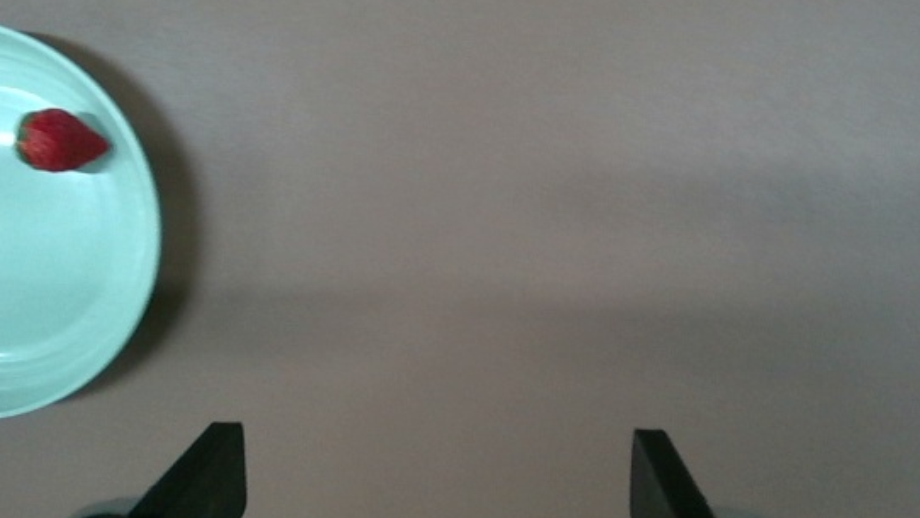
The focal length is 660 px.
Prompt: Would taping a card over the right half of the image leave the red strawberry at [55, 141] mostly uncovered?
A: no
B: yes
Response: B: yes

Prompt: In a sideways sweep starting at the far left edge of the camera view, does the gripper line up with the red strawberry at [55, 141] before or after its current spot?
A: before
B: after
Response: A: before

